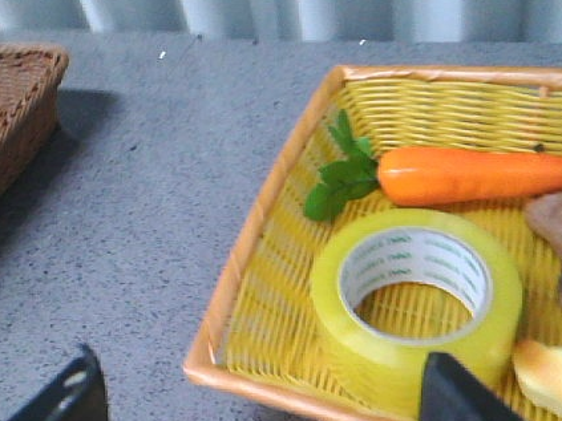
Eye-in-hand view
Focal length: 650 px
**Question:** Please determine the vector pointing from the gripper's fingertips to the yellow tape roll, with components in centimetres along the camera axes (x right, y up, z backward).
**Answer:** [8.2, 1.7, -27.2]

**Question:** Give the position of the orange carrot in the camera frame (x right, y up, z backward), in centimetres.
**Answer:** [10.8, 3.1, -43.7]

